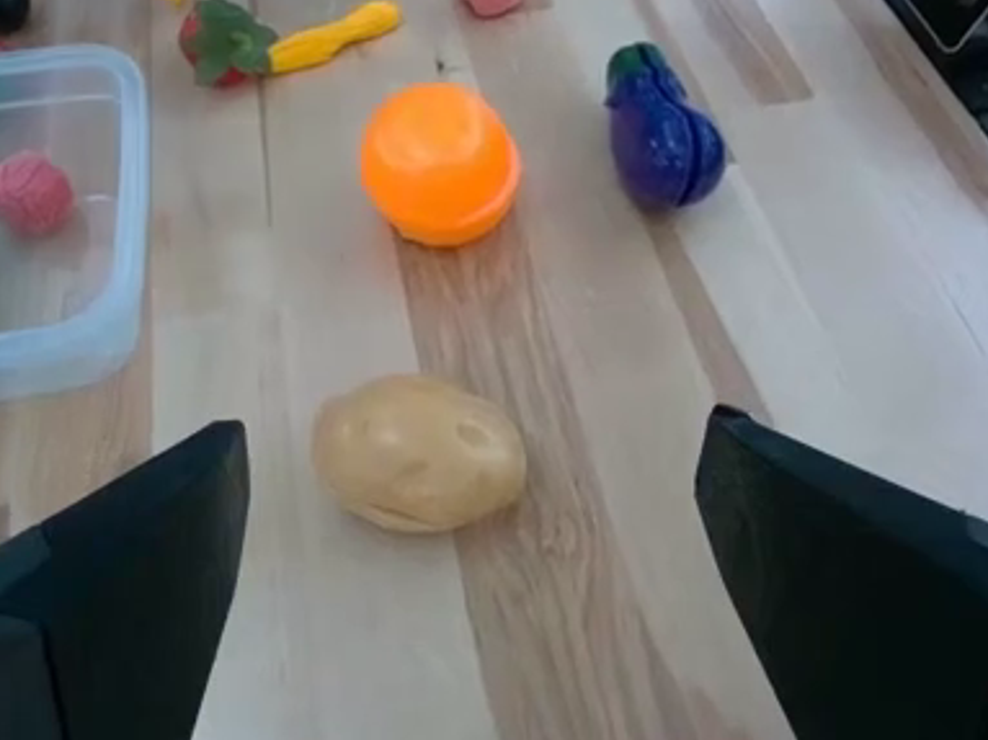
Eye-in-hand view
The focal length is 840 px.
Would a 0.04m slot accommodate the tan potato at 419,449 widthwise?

Nope

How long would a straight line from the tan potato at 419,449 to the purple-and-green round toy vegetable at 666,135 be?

0.141m

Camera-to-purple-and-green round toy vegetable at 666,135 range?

0.282m

